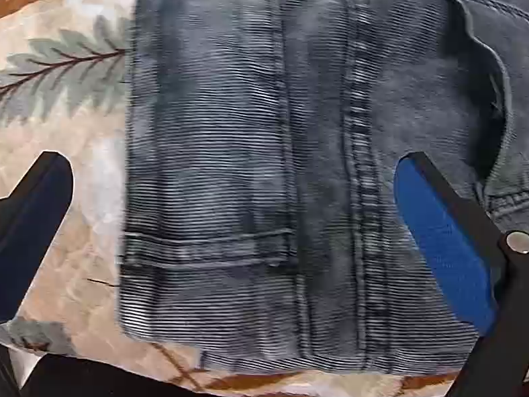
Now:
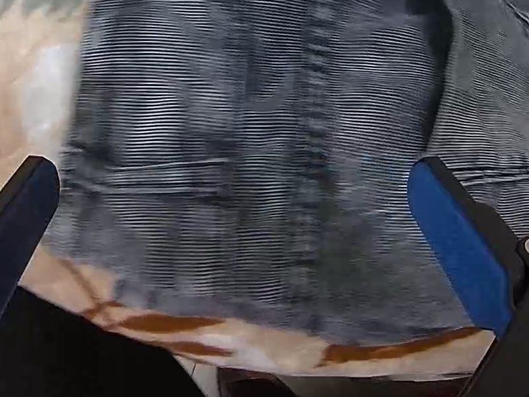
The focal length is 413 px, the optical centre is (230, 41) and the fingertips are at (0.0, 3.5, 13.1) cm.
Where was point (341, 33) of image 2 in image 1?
[378, 92]
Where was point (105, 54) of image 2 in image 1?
[152, 141]
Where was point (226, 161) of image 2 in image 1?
[288, 232]
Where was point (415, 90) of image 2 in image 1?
[456, 131]
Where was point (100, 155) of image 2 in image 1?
[162, 237]
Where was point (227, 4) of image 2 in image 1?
[266, 82]
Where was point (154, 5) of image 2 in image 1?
[193, 90]
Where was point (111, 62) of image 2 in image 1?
[159, 148]
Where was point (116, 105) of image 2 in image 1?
[171, 189]
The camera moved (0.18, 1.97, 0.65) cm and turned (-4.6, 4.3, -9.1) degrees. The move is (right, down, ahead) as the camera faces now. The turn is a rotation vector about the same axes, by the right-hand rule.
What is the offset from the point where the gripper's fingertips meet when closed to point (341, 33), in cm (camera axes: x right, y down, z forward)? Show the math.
Same point in image 1: (378, 92)
Lens distortion: small
Without the rotation = (378, 92) rotated by (4.6, -4.3, 9.1) degrees = (336, 78)
Disparity in y = 78 - 33 = 45 px
Pixels from centre = 78 - 41 = 37 px
Depth = (focal length · move down - pixels from centre · move ahead) / disparity = (413 · 1.97 - 37 · 0.65) / 45 = (813.61 - 24.05) / 45 = 789.56 / 45 = 17.5 cm
Right of the camera = (x - centre x) · depth / focal length = (341 - 230) · 17.5 / 413 = 4.7 cm
Down from the camera = (y - centre y) · depth / focal length = (33 - 41) · 17.5 / 413 = -0.3 cm
Offset = (right, down, depth) - fingertips = (4.7, -0.3, 17.5) - (0.0, 3.5, 13.1) = (4.7, -3.8, 4.4) cm
Would closing now pinch that exact spot? no
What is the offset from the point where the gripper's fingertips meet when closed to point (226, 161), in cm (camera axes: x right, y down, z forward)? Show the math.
Same point in image 1: (288, 232)
Lens distortion: too large to triangulate
Estimated depth ≈ 14.3 cm
Right of the camera ≈ -0.1 cm
Down from the camera ≈ 4.3 cm
Offset = (right, down, depth) - fingertips = (-0.1, 4.3, 14.3) - (0.0, 3.5, 13.1) = (-0.1, 0.8, 1.2) cm
Would closing now pinch that exact spot? maybe
